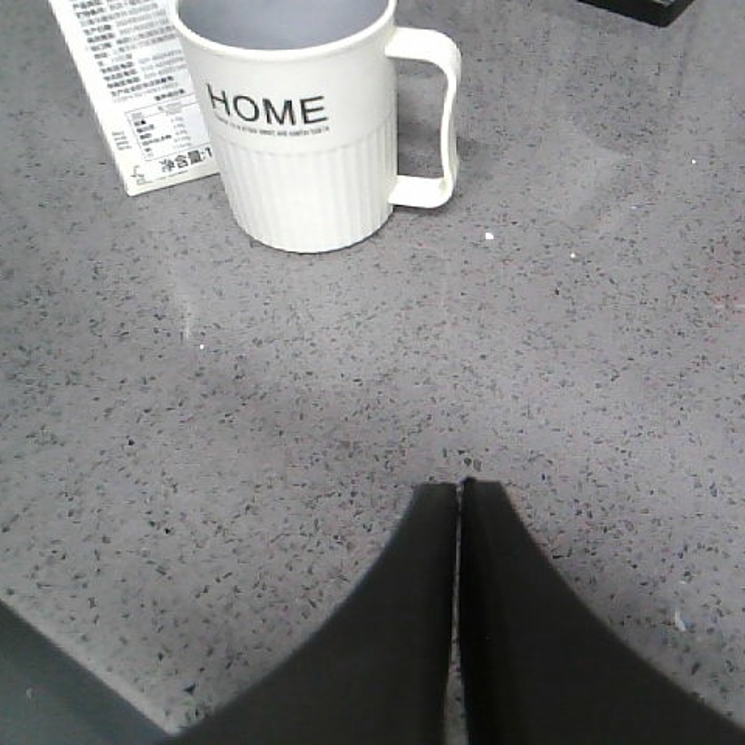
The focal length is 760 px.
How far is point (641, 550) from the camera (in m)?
0.253
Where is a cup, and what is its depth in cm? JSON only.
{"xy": [294, 76], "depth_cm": 27.0}
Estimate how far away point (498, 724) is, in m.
0.060
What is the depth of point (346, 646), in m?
0.071
